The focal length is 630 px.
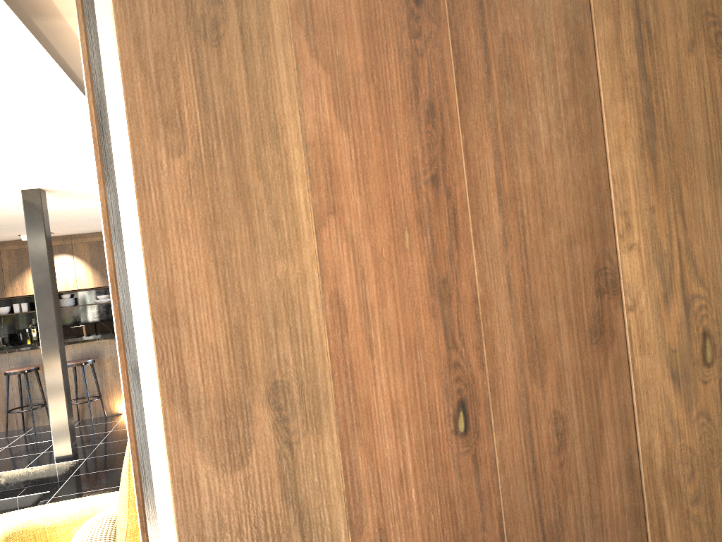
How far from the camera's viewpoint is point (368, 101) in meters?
1.16

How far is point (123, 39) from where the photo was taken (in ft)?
3.54

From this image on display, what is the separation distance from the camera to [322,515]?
3.74 ft

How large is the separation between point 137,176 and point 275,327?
1.16 ft

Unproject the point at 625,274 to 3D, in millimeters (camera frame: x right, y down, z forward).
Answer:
(530, -9, 1255)

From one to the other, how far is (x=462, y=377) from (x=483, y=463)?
0.17 meters

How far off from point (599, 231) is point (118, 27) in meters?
0.97

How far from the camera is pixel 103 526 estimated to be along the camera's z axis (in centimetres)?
239

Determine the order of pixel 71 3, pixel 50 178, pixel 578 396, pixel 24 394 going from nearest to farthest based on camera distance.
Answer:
pixel 578 396, pixel 71 3, pixel 50 178, pixel 24 394

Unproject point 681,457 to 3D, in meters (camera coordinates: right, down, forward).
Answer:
(0.65, 0.36, 1.28)

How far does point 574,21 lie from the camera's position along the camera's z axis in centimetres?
124

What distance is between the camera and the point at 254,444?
1118 millimetres

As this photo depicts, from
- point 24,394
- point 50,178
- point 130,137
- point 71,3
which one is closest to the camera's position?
point 130,137

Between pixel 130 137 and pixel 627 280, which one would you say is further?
pixel 627 280

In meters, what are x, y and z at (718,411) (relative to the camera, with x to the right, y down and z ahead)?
(0.74, 0.27, 1.29)

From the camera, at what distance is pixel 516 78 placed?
47.8 inches

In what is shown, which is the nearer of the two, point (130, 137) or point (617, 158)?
point (130, 137)

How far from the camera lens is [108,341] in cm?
819

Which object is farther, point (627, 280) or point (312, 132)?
point (627, 280)

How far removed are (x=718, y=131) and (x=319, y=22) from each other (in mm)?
845

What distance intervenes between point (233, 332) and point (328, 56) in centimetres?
53

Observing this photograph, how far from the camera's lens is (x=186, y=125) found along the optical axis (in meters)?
1.10

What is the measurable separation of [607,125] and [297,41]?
24.9 inches
